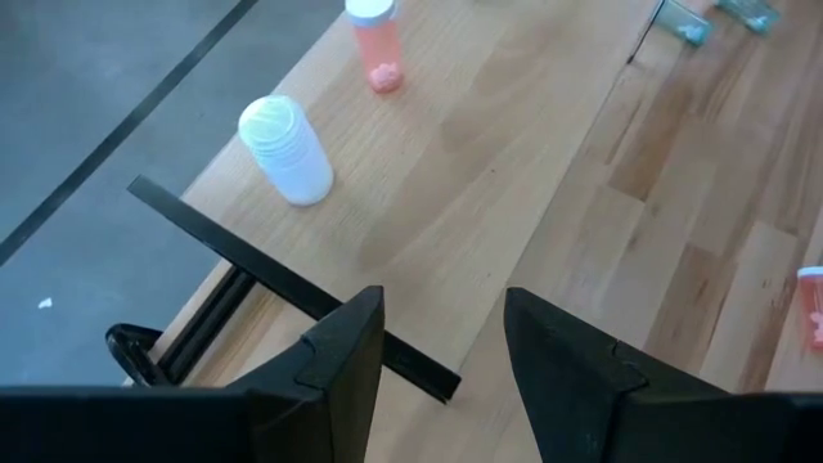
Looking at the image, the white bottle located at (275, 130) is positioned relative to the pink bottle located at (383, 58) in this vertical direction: down.
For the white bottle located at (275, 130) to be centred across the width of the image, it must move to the right.
